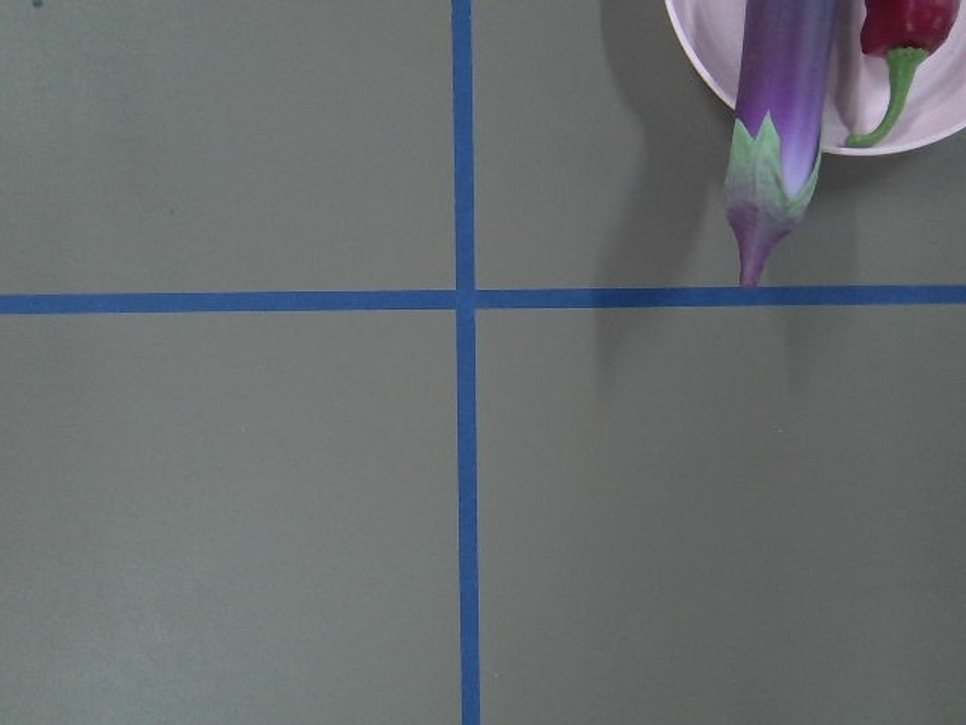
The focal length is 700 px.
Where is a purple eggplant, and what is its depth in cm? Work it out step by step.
Location: (787, 46)
Opposite edges: (732, 136), (820, 147)
Size in the image = √((820 - 732)² + (147 - 136)²) = 89 px
True size ≈ 3.6 cm
Distance = focal length · true size / size in the image = 700 · 3.6 / 89 = 28.3 cm
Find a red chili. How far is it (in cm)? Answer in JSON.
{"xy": [903, 30], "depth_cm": 32.3}
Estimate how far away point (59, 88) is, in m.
0.360
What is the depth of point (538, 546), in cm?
37.8
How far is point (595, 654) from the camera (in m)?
0.383
